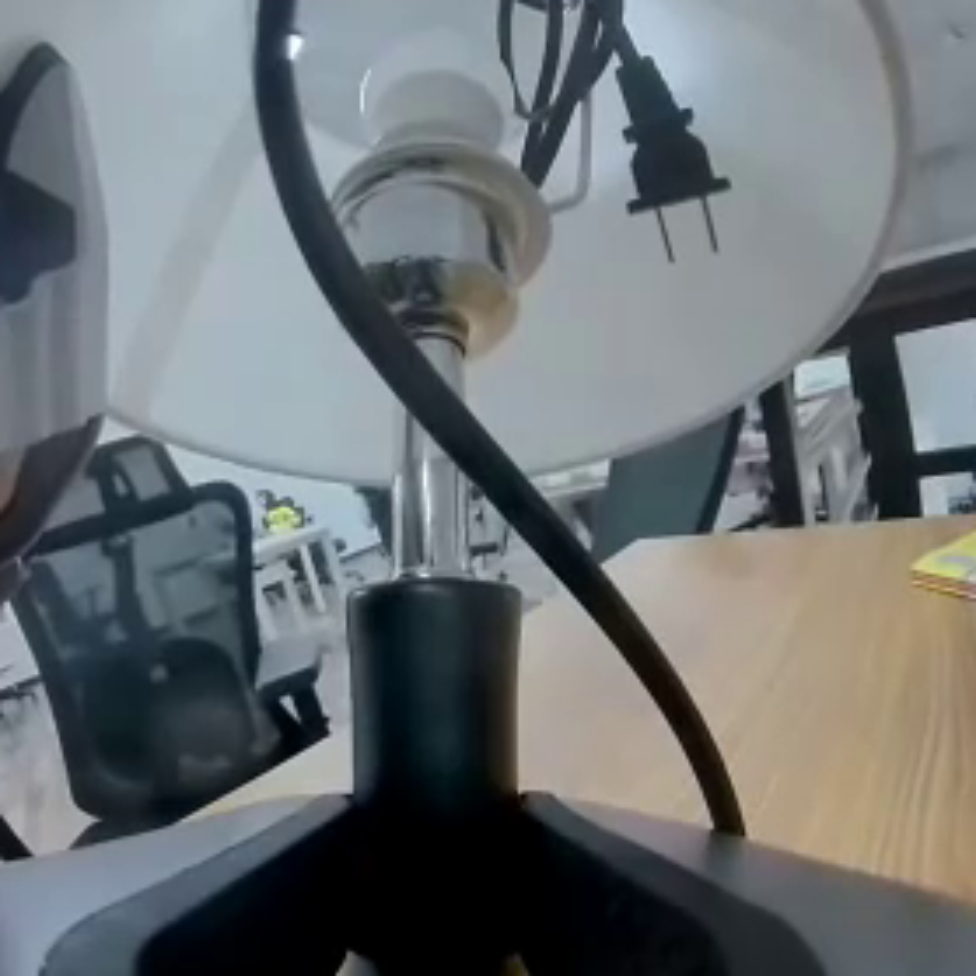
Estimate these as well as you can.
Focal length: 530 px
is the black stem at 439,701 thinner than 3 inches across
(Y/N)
Y

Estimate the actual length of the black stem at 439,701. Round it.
I'd put the black stem at 439,701 at 0.05 metres.

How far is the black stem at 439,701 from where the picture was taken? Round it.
It's roughly 0.10 metres from the lens.

